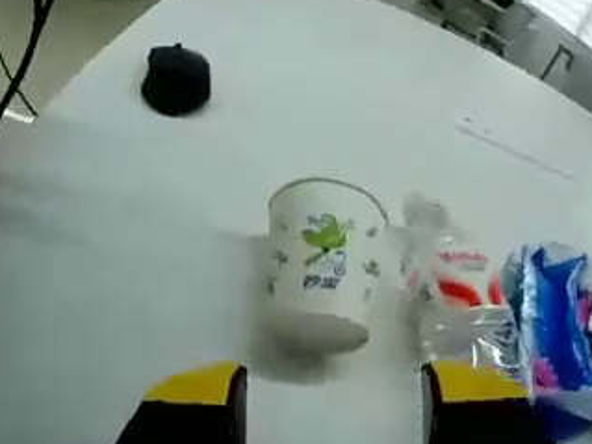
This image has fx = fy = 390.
Suppose the white paper cup located at [327, 233] and the black mouse located at [175, 90] trade spots. Would the white paper cup located at [327, 233] then be the one farther right in the image? -> no
From the viewpoint of someone facing the lens, which side is the white paper cup located at [327, 233] on when compared to the black mouse located at [175, 90], right or left? -> left
Treating the picture as a map oriented with south at the top, which is further south: the white paper cup located at [327, 233] or the black mouse located at [175, 90]? -> the black mouse
